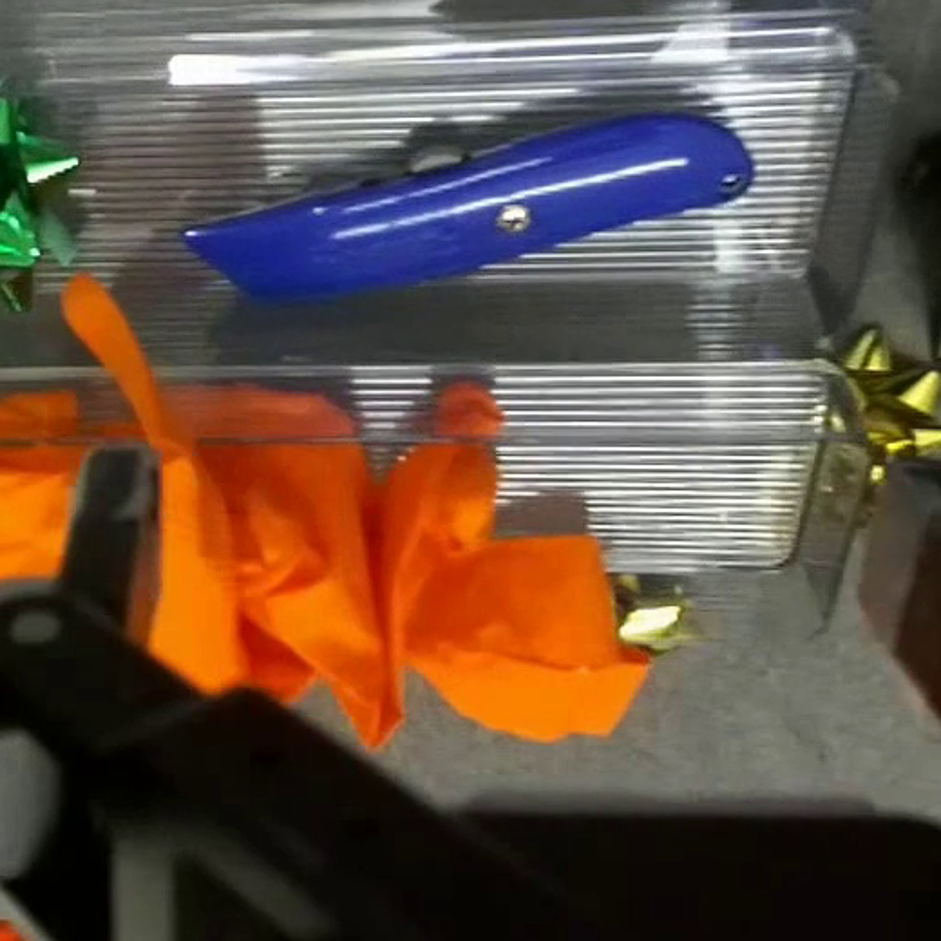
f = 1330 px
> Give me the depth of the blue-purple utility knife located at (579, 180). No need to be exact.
13 inches.
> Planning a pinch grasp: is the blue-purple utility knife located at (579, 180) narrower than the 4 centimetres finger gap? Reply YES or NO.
YES.
